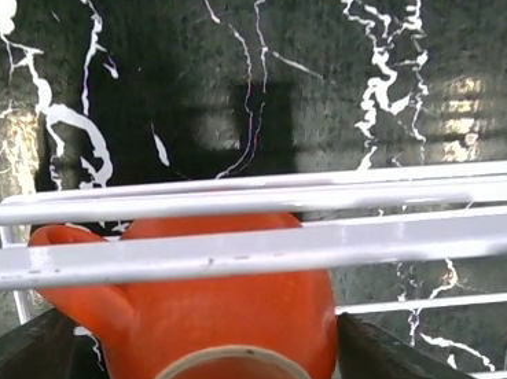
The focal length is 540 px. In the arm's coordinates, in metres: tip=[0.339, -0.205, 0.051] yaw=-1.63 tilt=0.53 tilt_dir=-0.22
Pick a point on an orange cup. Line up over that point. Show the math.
Orange cup: at (224, 360)
Going straight down, the gripper lands at: (205, 324)
Error right in the image ≈ 0.000 m
Error up in the image ≈ 0.016 m, ignoring height (the point only appears below the landing spot because of the viewpoint)
Image right, in the arm's axes = (cos(yaw), sin(yaw)) = (cos(-1.63), sin(-1.63)) = (-0.059, -0.998)
Image up, in the arm's axes = (-sin(yaw), cos(yaw)) = (0.998, -0.059)
Move = error right × image right + error up × image up = 0.000 × (-0.059, -0.998) + 0.016 × (0.998, -0.059) = (0.016, -0.001) m
Goal = tip + move = (0.339, -0.205) + (0.016, -0.001) = (0.355, -0.206) m
Distance to move = √(0.016² + (-0.001)²) = 0.016 m
Lined up to begin with (within 0.02 m)? 0.016 < 0.02, so yes
